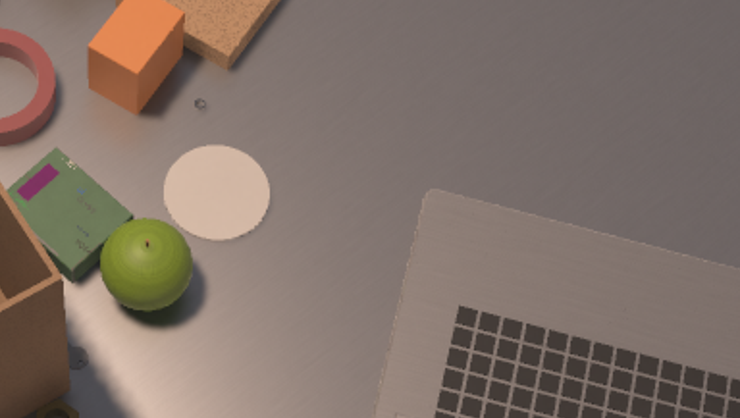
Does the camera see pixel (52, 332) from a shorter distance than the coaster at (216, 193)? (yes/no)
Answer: Yes
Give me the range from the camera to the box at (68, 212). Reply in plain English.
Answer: It's roughly 1.29 meters from the lens.
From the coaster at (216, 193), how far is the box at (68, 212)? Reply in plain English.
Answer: Estimated: 0.13 meters.
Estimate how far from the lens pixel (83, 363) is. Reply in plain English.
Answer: I'd estimate 1.26 meters.
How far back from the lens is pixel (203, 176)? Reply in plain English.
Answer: Somewhere near 1.35 meters.
